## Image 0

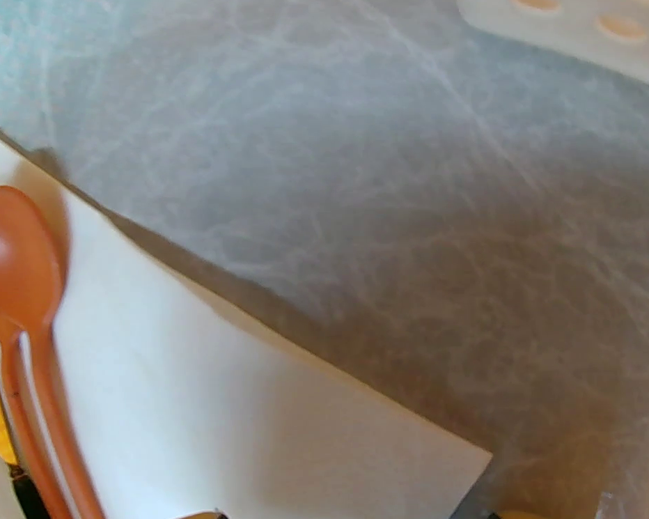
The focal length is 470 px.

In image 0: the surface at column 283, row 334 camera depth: 98 mm
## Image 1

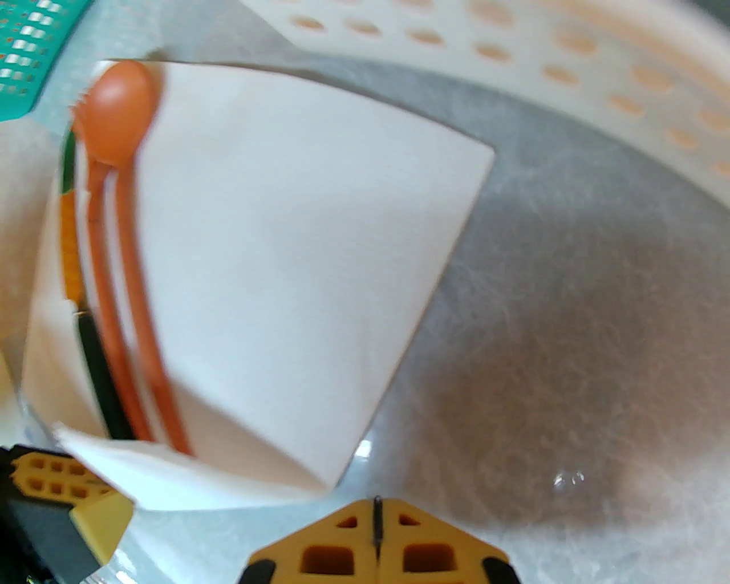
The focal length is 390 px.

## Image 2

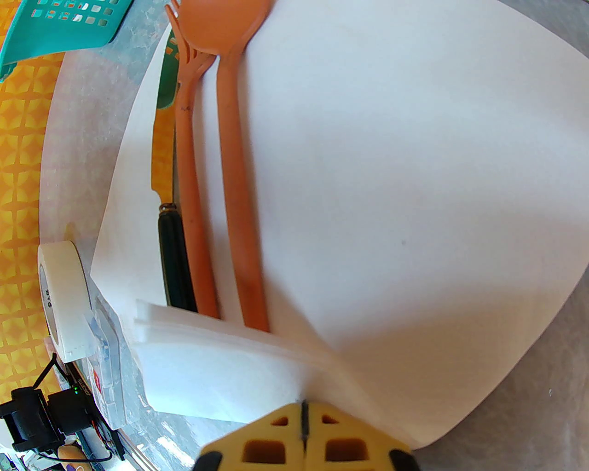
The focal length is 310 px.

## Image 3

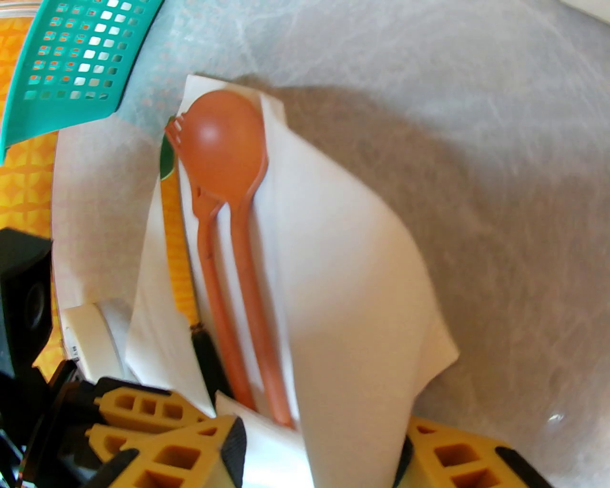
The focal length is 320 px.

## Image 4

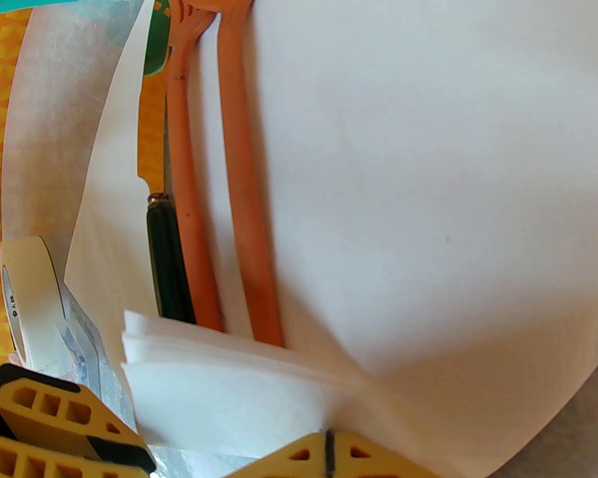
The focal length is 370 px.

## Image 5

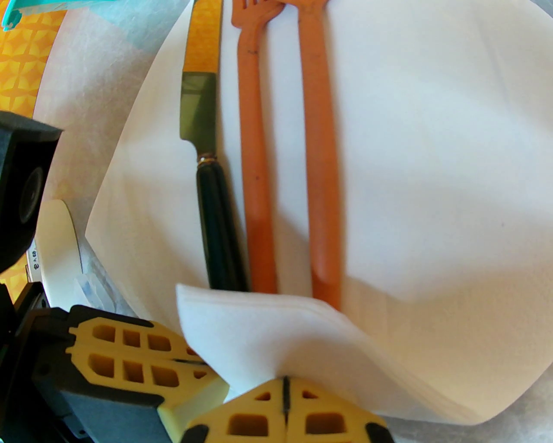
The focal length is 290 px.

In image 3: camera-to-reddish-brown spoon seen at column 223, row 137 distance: 105 mm
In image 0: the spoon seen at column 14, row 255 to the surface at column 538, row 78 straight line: 139 mm
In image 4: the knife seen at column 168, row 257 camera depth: 111 mm
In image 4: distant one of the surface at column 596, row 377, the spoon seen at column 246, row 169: The spoon seen at column 246, row 169
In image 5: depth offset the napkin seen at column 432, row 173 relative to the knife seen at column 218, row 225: -29 mm
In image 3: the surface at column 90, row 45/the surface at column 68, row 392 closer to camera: The surface at column 68, row 392
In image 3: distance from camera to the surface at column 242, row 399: 133 mm
